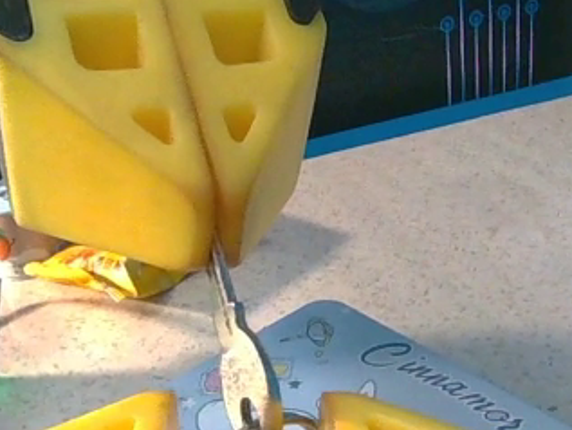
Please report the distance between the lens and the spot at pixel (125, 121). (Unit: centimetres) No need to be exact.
Roughly 9 cm.
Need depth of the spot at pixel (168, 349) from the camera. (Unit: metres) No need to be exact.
Roughly 0.46 m.
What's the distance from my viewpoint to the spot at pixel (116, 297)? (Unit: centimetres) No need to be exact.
Roughly 47 cm.
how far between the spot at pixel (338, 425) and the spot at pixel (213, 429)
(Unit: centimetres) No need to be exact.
Roughly 22 cm.
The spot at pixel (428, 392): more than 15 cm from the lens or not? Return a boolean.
True
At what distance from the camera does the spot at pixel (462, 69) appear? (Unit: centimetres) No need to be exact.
Roughly 83 cm.
